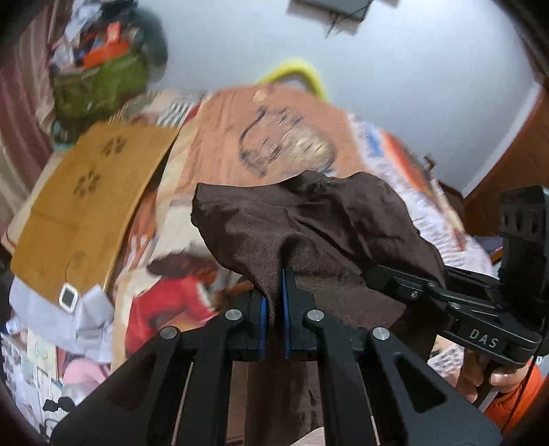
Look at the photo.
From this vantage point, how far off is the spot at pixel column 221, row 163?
390 millimeters
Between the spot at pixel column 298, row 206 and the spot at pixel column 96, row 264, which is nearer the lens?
the spot at pixel column 298, row 206
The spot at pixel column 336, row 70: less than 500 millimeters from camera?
nope
